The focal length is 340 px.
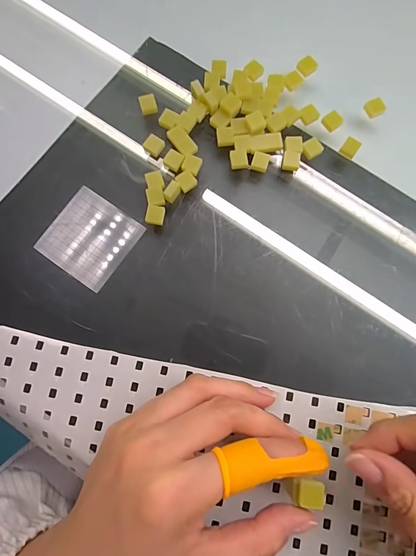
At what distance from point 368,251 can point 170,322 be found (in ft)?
1.988

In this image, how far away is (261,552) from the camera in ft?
0.492

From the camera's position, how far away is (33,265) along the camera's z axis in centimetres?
208.5

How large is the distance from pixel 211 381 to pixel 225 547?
0.231 ft

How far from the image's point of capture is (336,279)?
0.810m

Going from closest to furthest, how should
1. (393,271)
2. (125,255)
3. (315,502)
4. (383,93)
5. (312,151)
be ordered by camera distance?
(315,502)
(312,151)
(393,271)
(383,93)
(125,255)

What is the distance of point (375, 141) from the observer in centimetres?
109.7

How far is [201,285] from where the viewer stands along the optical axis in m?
1.093

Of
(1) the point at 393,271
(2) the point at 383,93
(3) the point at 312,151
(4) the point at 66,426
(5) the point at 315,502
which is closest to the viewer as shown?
(5) the point at 315,502

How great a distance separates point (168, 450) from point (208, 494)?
2.4 cm

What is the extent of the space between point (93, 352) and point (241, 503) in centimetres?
11.5

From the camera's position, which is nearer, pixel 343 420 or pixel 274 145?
pixel 343 420

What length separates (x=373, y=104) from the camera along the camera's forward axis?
0.224 meters

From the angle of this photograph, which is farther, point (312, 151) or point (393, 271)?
point (393, 271)

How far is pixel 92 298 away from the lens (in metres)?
2.478

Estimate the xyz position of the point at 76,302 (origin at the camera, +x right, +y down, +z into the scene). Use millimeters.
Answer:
(-919, 170, 2381)

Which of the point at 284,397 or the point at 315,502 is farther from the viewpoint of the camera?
the point at 284,397

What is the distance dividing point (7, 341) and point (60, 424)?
0.185ft

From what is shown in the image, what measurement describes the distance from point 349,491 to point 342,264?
2.857ft

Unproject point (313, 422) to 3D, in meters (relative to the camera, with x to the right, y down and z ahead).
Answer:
(0.059, 0.081, 0.191)

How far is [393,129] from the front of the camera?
104.8 cm

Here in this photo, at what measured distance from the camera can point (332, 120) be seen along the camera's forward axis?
0.731 feet

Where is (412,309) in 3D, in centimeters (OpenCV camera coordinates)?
(53.0, 8.2, 88.5)
